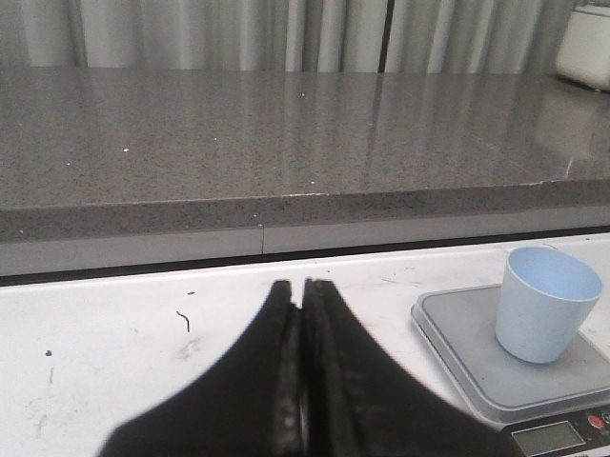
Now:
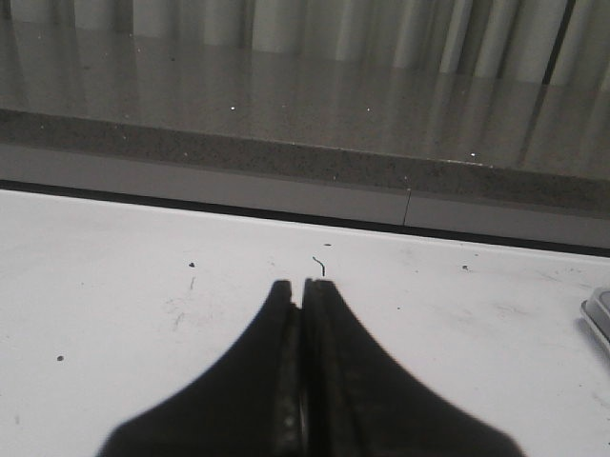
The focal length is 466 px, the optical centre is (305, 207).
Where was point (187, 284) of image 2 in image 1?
[45, 378]
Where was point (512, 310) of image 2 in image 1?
hidden
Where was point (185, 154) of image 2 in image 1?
[21, 231]
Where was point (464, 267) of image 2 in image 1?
hidden
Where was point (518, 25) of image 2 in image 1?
[349, 19]
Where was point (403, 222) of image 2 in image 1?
[262, 251]
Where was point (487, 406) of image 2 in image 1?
hidden
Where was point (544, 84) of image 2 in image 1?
[380, 73]
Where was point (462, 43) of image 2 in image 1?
[302, 40]
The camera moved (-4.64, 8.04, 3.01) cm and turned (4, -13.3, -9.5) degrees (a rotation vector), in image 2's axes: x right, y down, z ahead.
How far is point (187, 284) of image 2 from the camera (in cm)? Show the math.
Match in image 1: (45, 378)
Lens distortion: small
Without the rotation = (45, 378) rotated by (-4, 13.3, 9.5) degrees = (144, 363)
Shift in y = 363 - 284 = 79 px
Pixels from centre = 363 - 207 = 156 px
Depth = (focal length * move down - pixels from centre * move ahead) / shift = (466 * 8.04 - 156 * 3.01) / 79 = (3746.64 - 469.56) / 79 = 3277.08 / 79 = 41.5 cm
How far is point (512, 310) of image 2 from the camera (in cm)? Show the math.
Match in image 1: hidden, so can't triangulate
Depth ≈ 43.1 cm
